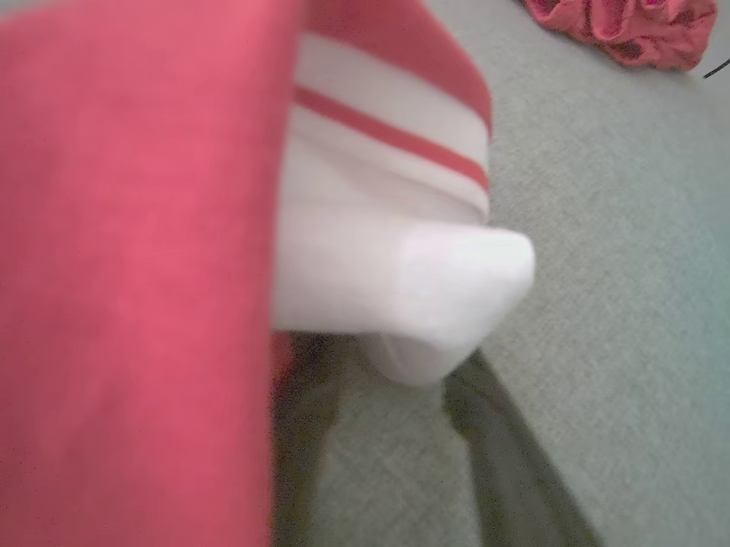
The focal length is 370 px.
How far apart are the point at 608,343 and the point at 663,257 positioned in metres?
0.067

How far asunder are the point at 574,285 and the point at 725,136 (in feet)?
0.796

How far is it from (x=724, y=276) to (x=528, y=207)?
12.4 centimetres

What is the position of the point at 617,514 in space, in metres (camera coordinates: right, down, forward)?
(0.077, 0.074, 0.103)

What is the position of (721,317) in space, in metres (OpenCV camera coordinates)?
(0.168, 0.020, 0.159)

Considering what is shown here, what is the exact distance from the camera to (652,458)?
11.6 centimetres

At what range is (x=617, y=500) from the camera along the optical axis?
0.345 feet

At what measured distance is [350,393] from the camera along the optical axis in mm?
94

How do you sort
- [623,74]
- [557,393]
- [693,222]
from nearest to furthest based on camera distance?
[557,393]
[693,222]
[623,74]

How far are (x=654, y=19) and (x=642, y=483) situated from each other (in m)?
0.267

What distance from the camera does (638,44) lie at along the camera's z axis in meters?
0.227

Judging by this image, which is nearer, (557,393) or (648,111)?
(557,393)

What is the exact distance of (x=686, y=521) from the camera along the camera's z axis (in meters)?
0.111

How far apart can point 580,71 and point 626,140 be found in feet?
0.180

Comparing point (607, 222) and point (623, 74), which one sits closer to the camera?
point (607, 222)

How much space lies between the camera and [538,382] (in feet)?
0.369

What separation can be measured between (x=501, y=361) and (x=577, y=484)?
43 millimetres

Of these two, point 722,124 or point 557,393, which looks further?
point 722,124

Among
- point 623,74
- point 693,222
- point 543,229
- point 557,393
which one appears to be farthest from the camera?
point 623,74

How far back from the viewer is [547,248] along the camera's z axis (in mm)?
138

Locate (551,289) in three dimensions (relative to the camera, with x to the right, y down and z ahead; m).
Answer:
(0.068, 0.006, 0.130)

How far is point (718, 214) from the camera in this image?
0.196m

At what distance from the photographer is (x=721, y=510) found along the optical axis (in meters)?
0.118
